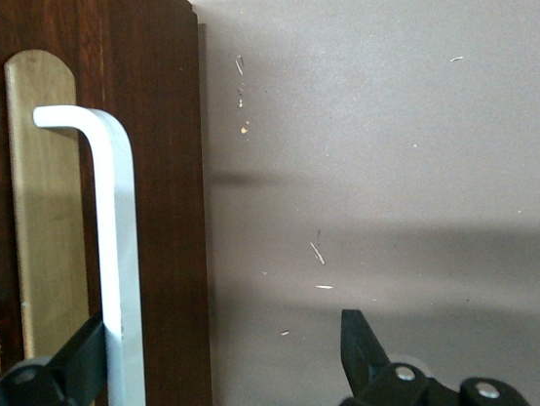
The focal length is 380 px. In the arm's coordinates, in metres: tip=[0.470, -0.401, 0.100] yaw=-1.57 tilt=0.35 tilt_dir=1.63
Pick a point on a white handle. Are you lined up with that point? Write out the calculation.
White handle: at (105, 133)
Spot straight below the gripper: (292, 247)
Gap right in the picture: about -0.027 m
Gap up in the picture: about 0.081 m
Picture right, in the arm's axes = (cos(yaw), sin(yaw)) = (cos(-1.57), sin(-1.57)) = (0.001, -1.000)
Picture up, in the arm's axes = (-sin(yaw), cos(yaw)) = (1.000, 0.001)
Move = gap right * picture right + gap up * picture up = -0.027 * (0.001, -1.000) + 0.081 * (1.000, 0.001) = (0.081, 0.027) m
Goal = tip + move = (0.470, -0.401) + (0.081, 0.027) = (0.551, -0.374) m
Distance to move = sqrt(0.081^2 + 0.027^2) = 0.085 m
Lined up (within 0.02 m)? 0.085 >= 0.02, so no
